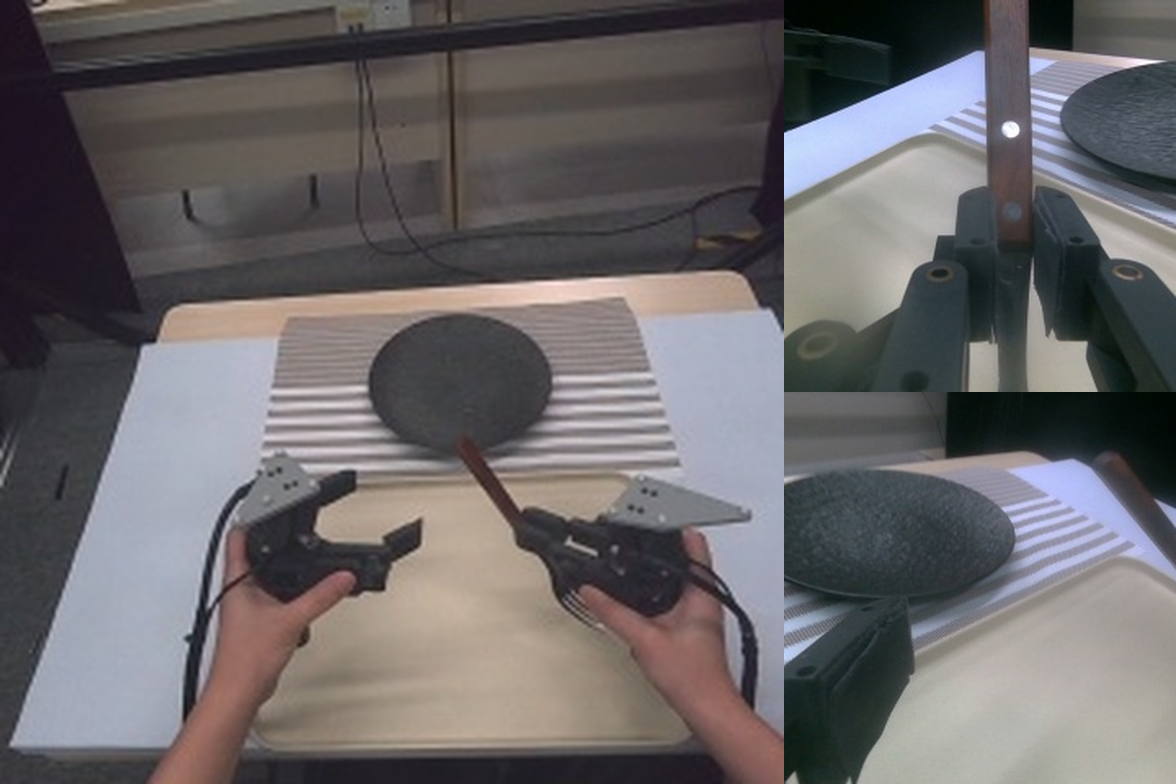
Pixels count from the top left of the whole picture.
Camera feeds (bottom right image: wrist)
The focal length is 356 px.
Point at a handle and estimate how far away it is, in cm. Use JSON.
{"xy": [1152, 515], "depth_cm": 15.0}
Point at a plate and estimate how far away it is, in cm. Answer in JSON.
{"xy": [877, 528], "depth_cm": 31.3}
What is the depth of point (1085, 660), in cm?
24.5
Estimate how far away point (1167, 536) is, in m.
0.155
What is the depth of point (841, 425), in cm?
135.6
